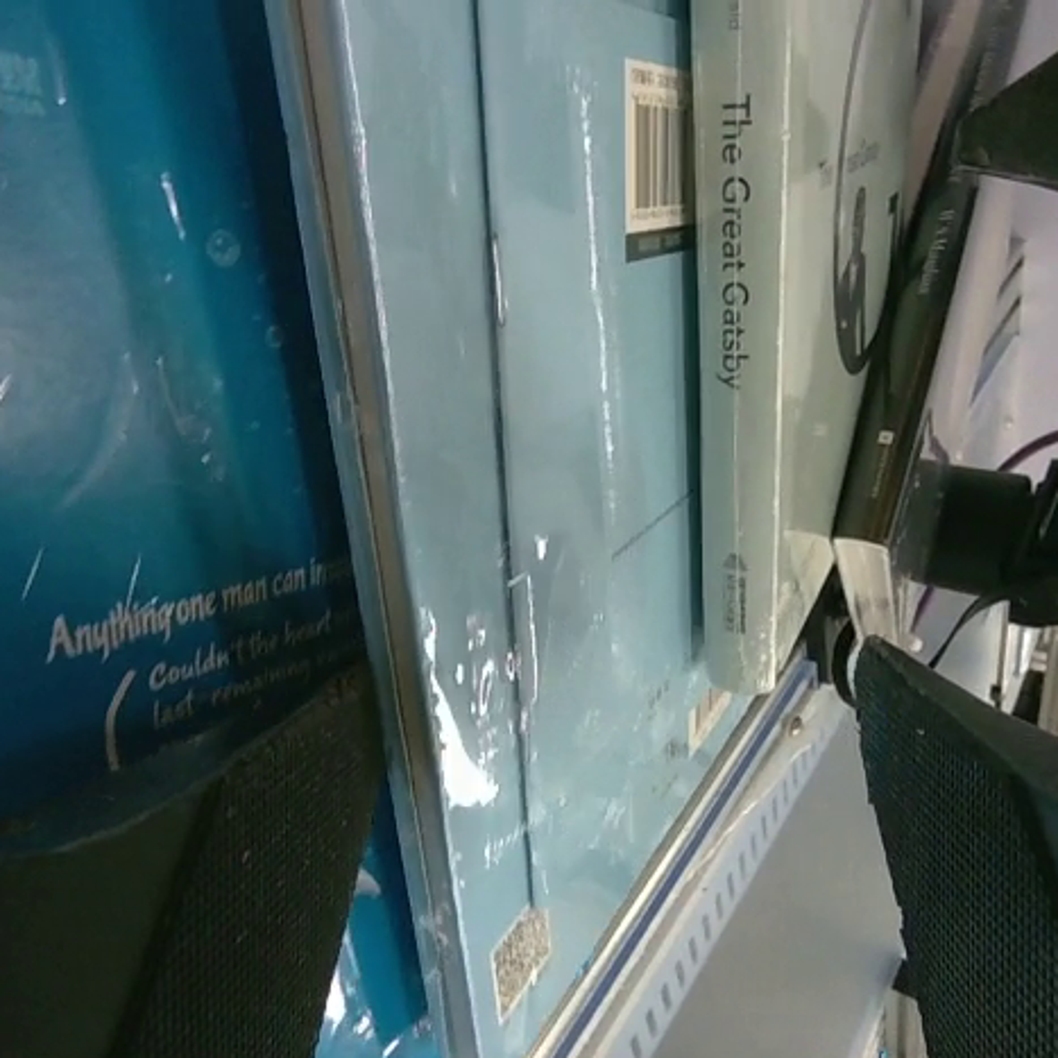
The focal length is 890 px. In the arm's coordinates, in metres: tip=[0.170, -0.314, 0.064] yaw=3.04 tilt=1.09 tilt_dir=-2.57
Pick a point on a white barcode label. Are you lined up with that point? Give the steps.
White barcode label: pixel (660, 91)
Spot straight below the gripper: (543, 639)
Error right in the image ≈ 0.036 m
Error up in the image ≈ 0.093 m
Image right, in the arm's axes = (cos(yaw), sin(yaw)) = (cos(3.04), sin(3.04)) = (-0.995, 0.101)
Image up, in the arm's axes = (-sin(yaw), cos(yaw)) = (-0.101, -0.995)
Move = error right × image right + error up × image up = 0.036 × (-0.995, 0.101) + 0.093 × (-0.101, -0.995) = (-0.045, -0.089) m
Target = tip + move = (0.170, -0.314) + (-0.045, -0.089) = (0.125, -0.403) m
Length of the move = √((-0.045)² + (-0.089)²) = 0.100 m
Lined up (within 0.02 m)? 0.100 ≥ 0.02, so no
